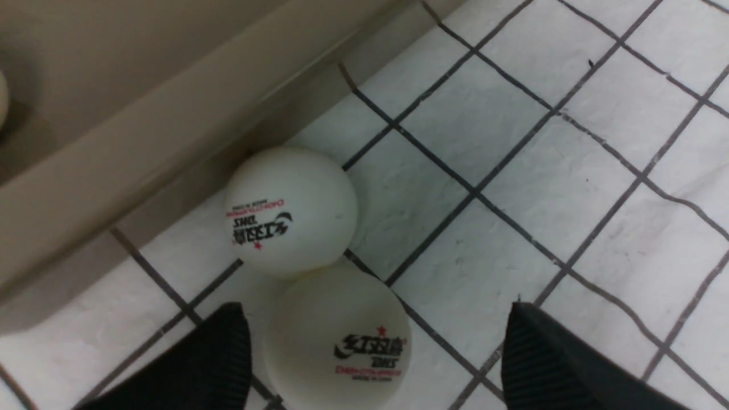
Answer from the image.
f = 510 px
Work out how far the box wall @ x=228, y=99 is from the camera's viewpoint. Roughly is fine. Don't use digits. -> Nine centimetres.
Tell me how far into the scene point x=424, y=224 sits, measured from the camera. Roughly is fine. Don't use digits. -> Eighteen centimetres.
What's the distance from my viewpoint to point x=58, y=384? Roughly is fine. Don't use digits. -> Fifteen centimetres.
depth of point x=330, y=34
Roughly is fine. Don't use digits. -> Nine centimetres.
